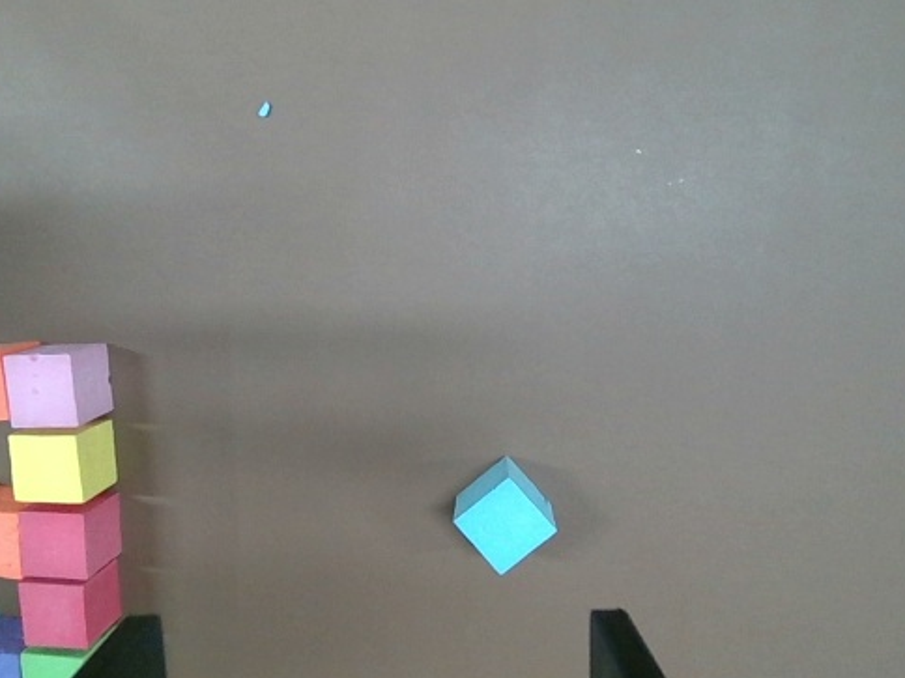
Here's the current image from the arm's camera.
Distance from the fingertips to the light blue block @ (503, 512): 414 mm.
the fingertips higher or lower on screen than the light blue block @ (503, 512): Lower.
